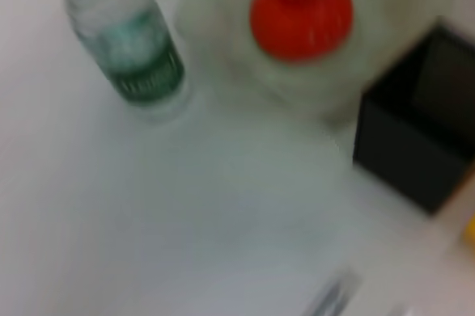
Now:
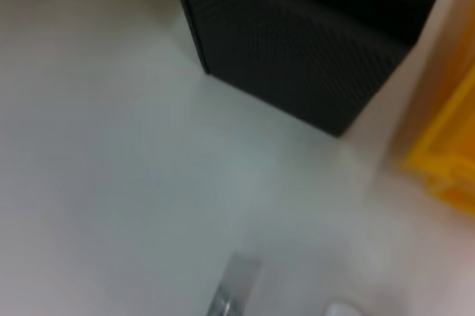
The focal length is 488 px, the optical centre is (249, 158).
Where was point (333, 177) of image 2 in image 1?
[422, 239]
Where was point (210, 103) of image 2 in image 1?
[354, 178]
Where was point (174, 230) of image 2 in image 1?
[316, 244]
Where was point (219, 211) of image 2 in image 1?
[346, 241]
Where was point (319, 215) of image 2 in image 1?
[408, 260]
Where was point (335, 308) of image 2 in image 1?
out of view
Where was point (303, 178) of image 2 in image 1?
[403, 235]
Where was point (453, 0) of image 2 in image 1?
out of view
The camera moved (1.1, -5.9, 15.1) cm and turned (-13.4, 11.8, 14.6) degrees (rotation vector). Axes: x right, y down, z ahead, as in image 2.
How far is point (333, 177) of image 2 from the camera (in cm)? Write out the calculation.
Same point in image 1: (422, 239)
Lens distortion: small
With the camera's turn undone = (422, 239) rotated by (13.4, -11.8, -14.6) degrees = (315, 92)
Shift in y = 92 - 177 = -85 px
Pixels from centre = 92 - 158 = -66 px
Depth = (focal length * move down - pixels from centre * move ahead) / shift = (488 * (-5.9) - (-66) * 15.1) / (-85) = (-2879.2 - (-996.6)) / (-85) = -1882.6 / (-85) = 22.1 cm
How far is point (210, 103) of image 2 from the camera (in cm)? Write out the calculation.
Same point in image 1: (354, 178)
Lens distortion: small
With the camera's turn undone = (354, 178) rotated by (13.4, -11.8, -14.6) degrees = (241, 50)
Shift in y = 50 - 103 = -53 px
Pixels from centre = 50 - 158 = -108 px
Depth = (focal length * move down - pixels from centre * move ahead) / shift = (488 * (-5.9) - (-108) * 15.1) / (-53) = (-2879.2 - (-1630.8)) / (-53) = -1248.4 / (-53) = 23.6 cm
